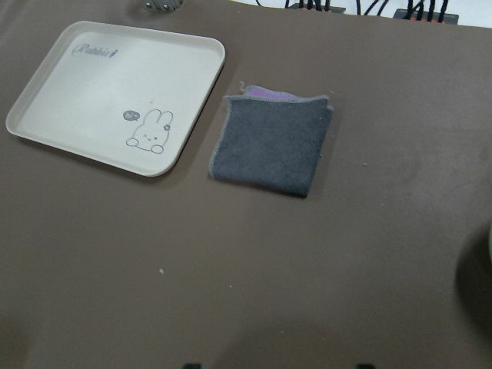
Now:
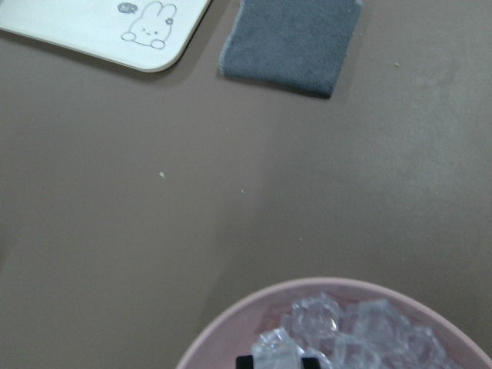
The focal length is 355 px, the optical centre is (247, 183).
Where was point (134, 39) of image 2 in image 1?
[137, 145]
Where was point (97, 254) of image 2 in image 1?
[106, 349]
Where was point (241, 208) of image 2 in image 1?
[230, 304]
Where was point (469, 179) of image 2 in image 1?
[432, 274]
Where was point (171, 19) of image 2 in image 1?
[168, 125]
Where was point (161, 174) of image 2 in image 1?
[161, 270]
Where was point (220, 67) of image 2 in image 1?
[210, 171]
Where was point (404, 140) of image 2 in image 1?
[373, 237]
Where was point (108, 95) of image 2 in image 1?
[114, 197]
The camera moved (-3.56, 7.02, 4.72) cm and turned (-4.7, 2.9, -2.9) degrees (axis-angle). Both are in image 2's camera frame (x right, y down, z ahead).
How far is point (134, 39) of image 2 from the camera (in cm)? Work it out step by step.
Same point in image 1: (137, 145)
Lens distortion: small
Corrected for the turn = (137, 145) rotated by (4.7, -2.9, 2.9) degrees = (118, 108)
Disparity in y = 108 - 39 = 69 px
Pixels from centre = 108 - 183 = -75 px
Depth = (focal length * move down - pixels from centre * move ahead) / disparity = (355 * 7.02 - (-75) * 4.72) / 69 = (2492.1 - (-354)) / 69 = 2846.1 / 69 = 41.2 cm
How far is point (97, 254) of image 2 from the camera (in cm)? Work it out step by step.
Same point in image 1: (106, 349)
Lens distortion: small
Corrected for the turn = (106, 349) rotated by (4.7, -2.9, 2.9) degrees = (82, 310)
Disparity in y = 310 - 254 = 56 px
Pixels from centre = 310 - 183 = 127 px
Depth = (focal length * move down - pixels from centre * move ahead) / disparity = (355 * 7.02 - 127 * 4.72) / 56 = (2492.1 - 599.44) / 56 = 1892.66 / 56 = 33.8 cm
